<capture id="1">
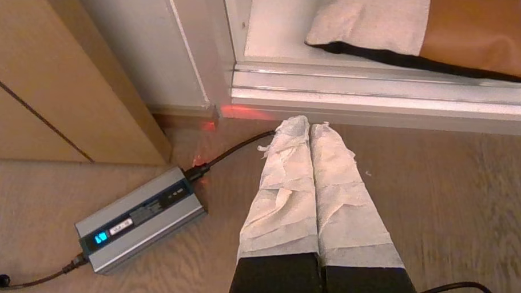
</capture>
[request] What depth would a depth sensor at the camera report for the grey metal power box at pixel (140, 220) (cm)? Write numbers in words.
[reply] Sixty-seven centimetres
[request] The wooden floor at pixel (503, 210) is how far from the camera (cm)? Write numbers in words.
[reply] Seventy centimetres
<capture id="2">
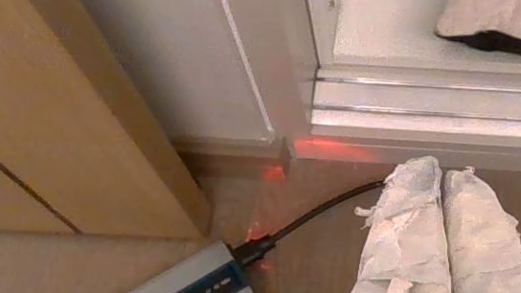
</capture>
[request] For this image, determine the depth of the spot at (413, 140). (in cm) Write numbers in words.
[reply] Seventy-four centimetres
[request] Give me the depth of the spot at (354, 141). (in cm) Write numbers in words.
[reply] Seventy-seven centimetres
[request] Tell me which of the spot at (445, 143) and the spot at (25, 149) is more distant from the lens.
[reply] The spot at (445, 143)
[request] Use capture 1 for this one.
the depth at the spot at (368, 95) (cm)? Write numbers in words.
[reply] Seventy-four centimetres
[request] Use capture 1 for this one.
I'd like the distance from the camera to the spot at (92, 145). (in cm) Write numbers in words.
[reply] Sixty-seven centimetres
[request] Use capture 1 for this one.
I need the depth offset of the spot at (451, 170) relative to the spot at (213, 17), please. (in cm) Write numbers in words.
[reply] Sixteen centimetres
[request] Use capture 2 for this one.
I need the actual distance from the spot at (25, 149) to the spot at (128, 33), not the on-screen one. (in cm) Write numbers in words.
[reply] Fourteen centimetres
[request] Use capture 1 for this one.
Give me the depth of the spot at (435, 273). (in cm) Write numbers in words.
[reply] Sixty-six centimetres
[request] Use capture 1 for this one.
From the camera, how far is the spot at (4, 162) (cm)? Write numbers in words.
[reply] Seventy-nine centimetres
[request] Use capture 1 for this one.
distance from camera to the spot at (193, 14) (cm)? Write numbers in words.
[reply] Fifty-three centimetres
